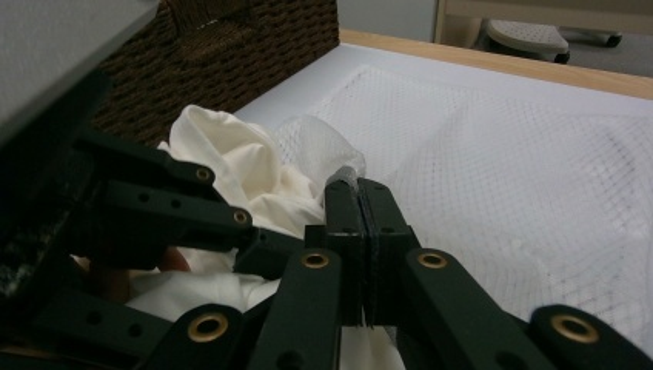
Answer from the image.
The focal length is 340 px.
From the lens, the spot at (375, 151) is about 281 mm away.
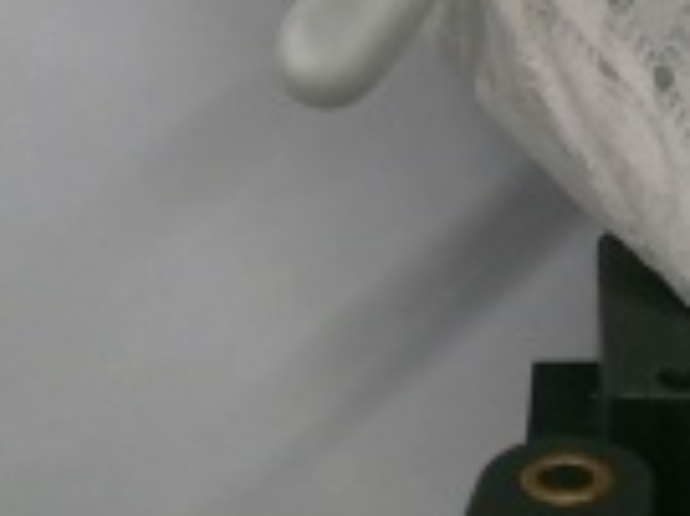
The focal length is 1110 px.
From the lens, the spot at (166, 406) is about 155 mm away.
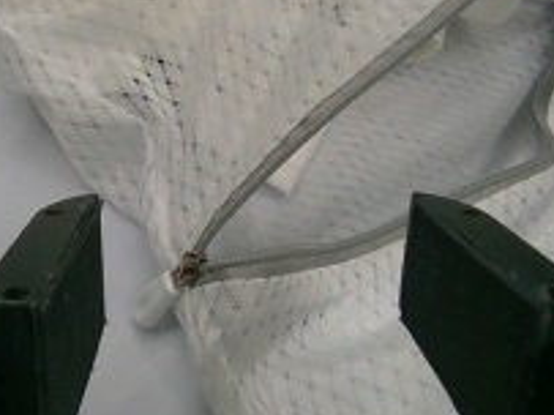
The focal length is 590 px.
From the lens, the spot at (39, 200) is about 185 mm away.
